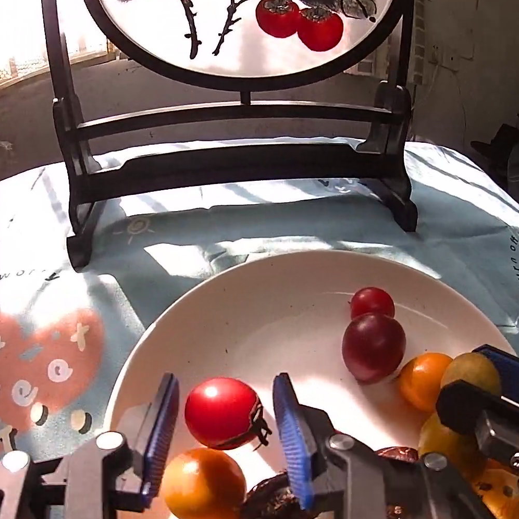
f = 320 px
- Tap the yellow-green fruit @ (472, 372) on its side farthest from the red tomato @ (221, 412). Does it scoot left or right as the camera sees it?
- Left
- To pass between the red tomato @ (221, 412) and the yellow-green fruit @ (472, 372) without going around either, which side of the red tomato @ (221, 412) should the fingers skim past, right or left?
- Right
